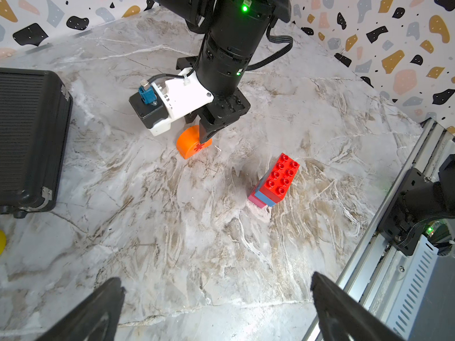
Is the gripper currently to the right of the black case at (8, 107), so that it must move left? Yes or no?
yes

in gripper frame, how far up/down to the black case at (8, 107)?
up: 0.048 m

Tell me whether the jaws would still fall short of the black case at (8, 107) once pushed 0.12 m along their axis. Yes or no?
yes

